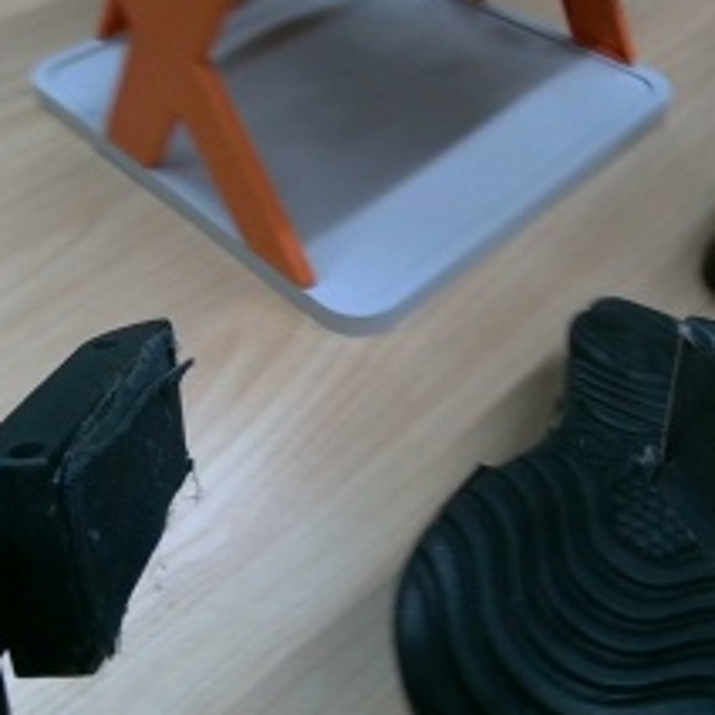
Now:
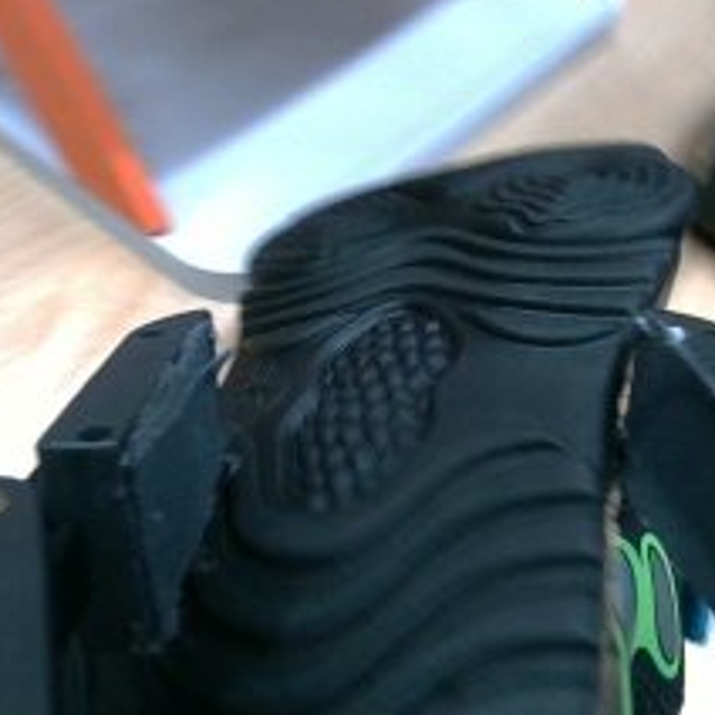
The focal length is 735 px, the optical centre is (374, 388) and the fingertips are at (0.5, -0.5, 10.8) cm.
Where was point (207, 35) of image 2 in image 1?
[342, 128]
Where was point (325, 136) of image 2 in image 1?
[431, 208]
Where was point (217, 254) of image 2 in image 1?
[349, 302]
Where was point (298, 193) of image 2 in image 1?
[409, 254]
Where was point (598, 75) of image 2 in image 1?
[648, 154]
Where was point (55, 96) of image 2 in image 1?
[234, 180]
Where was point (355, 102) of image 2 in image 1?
[456, 181]
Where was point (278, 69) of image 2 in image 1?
[396, 153]
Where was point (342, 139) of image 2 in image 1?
[444, 211]
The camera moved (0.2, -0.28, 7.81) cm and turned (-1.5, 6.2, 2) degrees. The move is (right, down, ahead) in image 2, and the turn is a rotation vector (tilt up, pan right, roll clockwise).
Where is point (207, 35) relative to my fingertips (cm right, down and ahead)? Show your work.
Same point in image 1: (342, 128)
Lens distortion: small
Without the rotation = (342, 128) rotated by (1.5, -6.2, -2) degrees = (251, 106)
Disparity in y = 106 - 35 = 71 px
Pixels from centre = 106 - 388 = -282 px
Depth = (focal length · move down - pixels from centre · move ahead) / disparity = (735 · (-0.28) - (-282) · 7.81) / 71 = (-205.8 - (-2202.42)) / 71 = 1996.62 / 71 = 28.1 cm
Right of the camera ≈ -6.4 cm
Down from the camera ≈ -13.6 cm
From the fingertips = (right, down, depth) - fingertips = (-6.4, -13.6, 28.1) - (0.5, -0.5, 10.8) = (-6.9, -13.1, 17.3) cm
Between the fingers? no
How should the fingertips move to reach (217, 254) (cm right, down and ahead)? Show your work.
Same point in image 1: (349, 302)
Lens distortion: small
Without the rotation = (349, 302) rotated by (1.5, -6.2, -2) degrees = (265, 284)
Disparity in x = 265 - 217 = 48 px
Pixels from centre = 265 - 374 = -109 px
Depth = (focal length · move right - pixels from centre · move ahead) / disparity = (735 · 0.2 - (-109) · 7.81) / 48 = (147 - (-851.29)) / 48 = 998.29 / 48 = 20.8 cm
Right of the camera = (x - centre x) · depth / focal length = (217 - 374) · 20.8 / 735 = -4.4 cm
Down from the camera = (y - centre y) · depth / focal length = (254 - 388) · 20.8 / 735 = -3.8 cm
From the fingertips = (right, down, depth) - fingertips = (-4.4, -3.8, 20.8) - (0.5, -0.5, 10.8) = (-4.9, -3.3, 10.0) cm
Between the fingers? no
